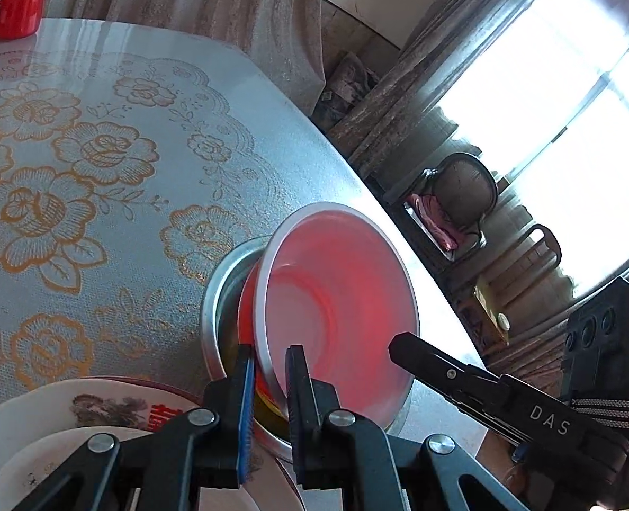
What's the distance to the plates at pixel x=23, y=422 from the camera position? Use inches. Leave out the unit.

3.5

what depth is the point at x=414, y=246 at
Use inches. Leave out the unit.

72.3

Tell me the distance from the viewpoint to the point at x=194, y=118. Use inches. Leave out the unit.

15.2

